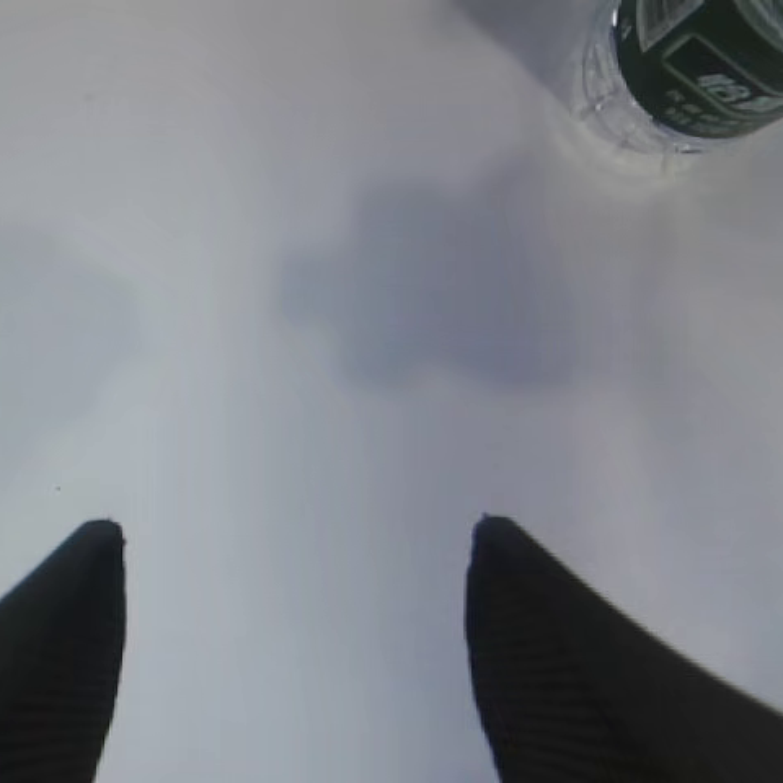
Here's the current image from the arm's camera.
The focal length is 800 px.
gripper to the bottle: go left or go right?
right
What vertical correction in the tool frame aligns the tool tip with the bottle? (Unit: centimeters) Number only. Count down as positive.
-6.7
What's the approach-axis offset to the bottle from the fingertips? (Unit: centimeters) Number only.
12.6
